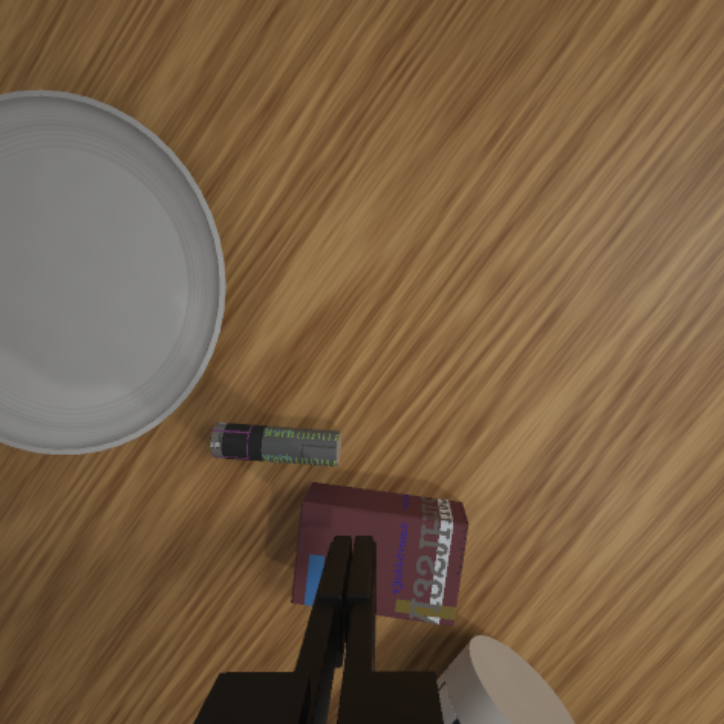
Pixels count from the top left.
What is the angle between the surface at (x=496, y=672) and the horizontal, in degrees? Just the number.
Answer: 90
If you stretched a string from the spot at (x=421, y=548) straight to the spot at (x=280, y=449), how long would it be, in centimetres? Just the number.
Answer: 6.5
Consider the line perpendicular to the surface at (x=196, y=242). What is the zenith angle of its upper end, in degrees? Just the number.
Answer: 18
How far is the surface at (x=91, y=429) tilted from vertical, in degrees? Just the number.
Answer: 68
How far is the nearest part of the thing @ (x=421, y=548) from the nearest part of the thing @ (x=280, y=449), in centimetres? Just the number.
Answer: 1.0
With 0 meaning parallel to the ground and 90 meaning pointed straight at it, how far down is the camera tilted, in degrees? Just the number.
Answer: 83
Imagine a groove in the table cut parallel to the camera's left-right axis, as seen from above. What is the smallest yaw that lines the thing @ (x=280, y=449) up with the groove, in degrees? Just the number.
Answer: 3
